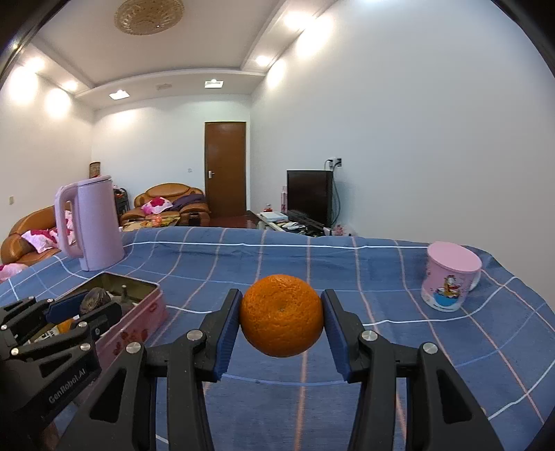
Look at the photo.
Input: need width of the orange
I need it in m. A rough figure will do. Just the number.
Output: 0.04
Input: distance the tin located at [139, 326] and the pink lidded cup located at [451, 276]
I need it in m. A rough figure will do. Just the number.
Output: 0.41
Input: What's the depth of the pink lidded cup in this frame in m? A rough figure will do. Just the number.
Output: 0.23
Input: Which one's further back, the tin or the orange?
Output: tin
